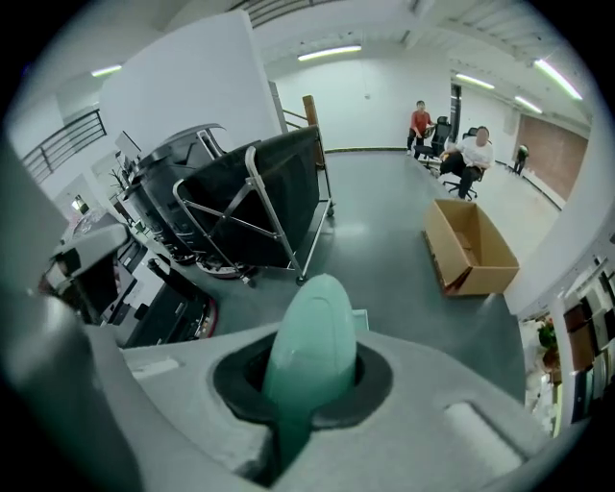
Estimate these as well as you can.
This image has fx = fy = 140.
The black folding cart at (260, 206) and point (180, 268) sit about 159 cm from each other.
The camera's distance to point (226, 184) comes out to 45 cm.
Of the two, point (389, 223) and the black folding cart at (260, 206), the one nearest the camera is the black folding cart at (260, 206).
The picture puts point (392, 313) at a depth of 69 cm.
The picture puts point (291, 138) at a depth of 54 cm.
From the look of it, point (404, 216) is 120 cm from the camera.
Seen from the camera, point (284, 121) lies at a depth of 110 cm.
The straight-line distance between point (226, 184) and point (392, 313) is 98 cm.
